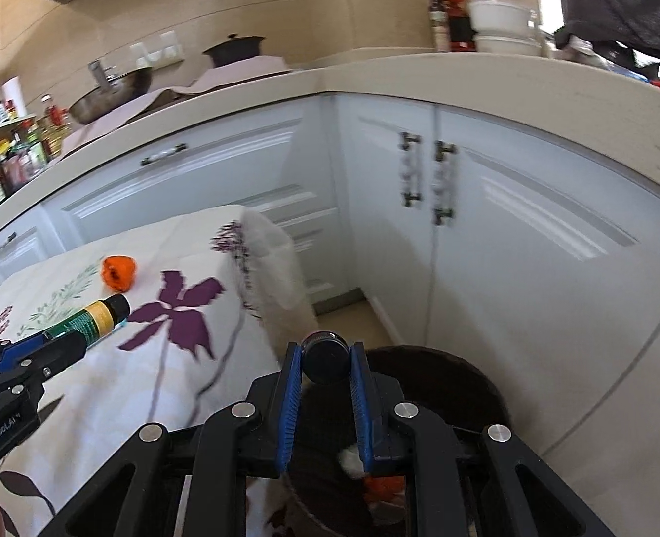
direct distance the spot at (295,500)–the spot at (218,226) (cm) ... 34.6
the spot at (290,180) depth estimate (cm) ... 75.3
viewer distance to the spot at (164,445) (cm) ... 5.9
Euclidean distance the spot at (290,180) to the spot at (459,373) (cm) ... 60.0
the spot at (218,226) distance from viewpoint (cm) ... 38.8
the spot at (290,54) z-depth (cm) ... 100.0
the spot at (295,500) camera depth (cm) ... 24.3
